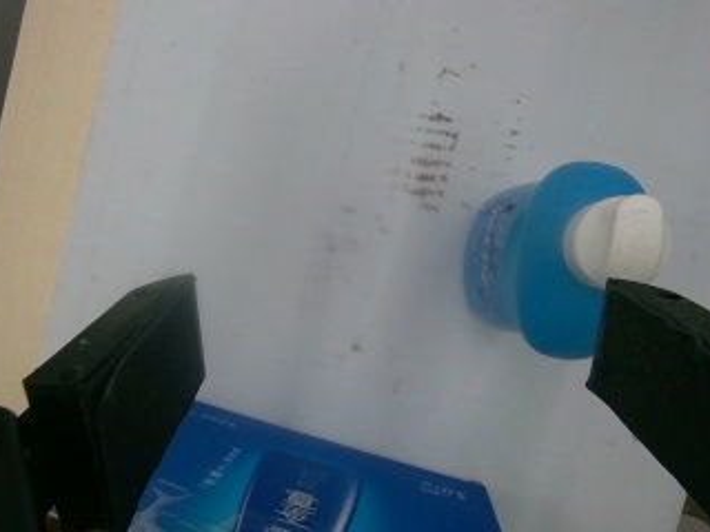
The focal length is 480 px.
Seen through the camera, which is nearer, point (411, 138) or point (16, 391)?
point (411, 138)

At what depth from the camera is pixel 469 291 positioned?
350 mm

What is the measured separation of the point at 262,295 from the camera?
1.202 feet

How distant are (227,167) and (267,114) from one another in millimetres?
51

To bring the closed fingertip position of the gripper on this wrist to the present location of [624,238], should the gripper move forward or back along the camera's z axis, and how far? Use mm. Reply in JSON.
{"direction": "forward", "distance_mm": 45}

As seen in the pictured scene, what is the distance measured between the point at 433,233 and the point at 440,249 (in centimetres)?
1.2

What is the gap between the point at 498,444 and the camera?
355 mm

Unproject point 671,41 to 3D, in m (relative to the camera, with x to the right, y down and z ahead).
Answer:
(0.225, -0.160, 0.343)

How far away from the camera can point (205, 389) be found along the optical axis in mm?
370

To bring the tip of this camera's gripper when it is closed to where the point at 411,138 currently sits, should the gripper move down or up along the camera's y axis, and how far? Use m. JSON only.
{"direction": "up", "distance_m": 0.102}

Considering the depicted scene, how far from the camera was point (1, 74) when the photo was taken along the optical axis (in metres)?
1.131

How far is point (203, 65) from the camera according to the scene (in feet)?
1.205

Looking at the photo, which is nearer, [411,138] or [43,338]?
[411,138]

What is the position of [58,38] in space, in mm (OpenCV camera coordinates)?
(-235, -180, 376)

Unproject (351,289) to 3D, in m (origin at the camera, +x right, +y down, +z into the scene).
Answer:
(-0.003, 0.017, 0.361)

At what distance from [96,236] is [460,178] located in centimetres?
28.5

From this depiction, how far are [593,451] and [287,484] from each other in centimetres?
22.4

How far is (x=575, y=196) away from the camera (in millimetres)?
184

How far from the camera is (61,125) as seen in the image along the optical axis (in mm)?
377

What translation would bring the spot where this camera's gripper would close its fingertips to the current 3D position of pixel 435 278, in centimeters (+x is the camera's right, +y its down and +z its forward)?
(5.1, 0.1, 24.3)

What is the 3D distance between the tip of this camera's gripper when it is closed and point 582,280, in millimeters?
94

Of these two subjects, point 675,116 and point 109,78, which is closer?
point 675,116

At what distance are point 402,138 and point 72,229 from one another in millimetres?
269

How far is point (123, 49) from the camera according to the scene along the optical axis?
37.2 cm

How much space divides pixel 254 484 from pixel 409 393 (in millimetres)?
134
